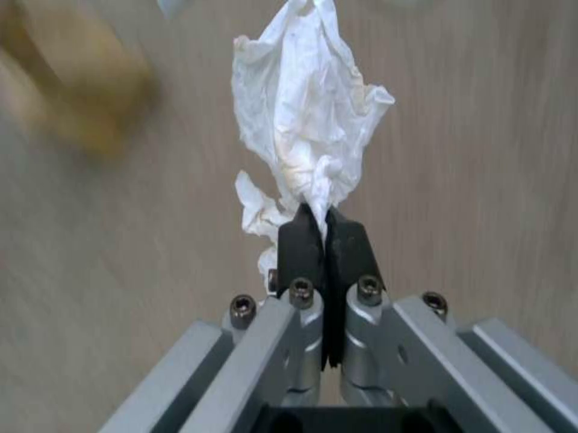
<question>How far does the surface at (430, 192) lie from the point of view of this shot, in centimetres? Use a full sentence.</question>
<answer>The surface at (430, 192) is at a depth of 23.1 centimetres.</answer>
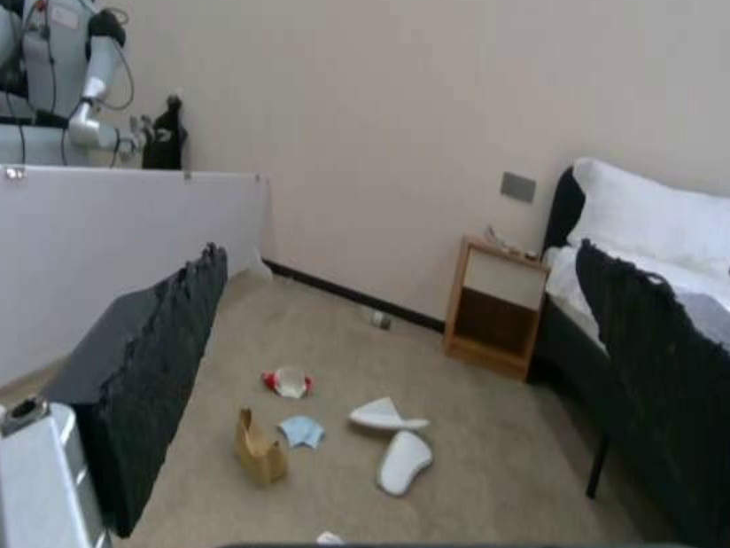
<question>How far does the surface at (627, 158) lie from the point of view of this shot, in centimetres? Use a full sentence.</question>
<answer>The surface at (627, 158) is at a depth of 219.1 centimetres.</answer>
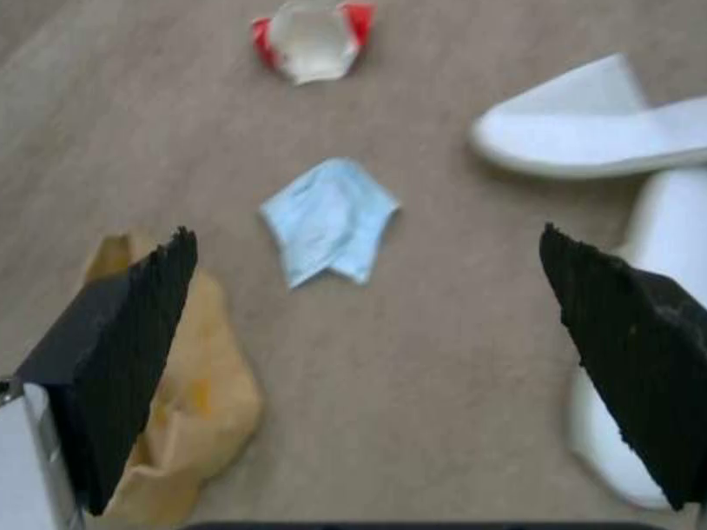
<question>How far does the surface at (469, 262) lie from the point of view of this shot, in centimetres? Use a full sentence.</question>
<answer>The surface at (469, 262) is at a depth of 39.7 centimetres.</answer>
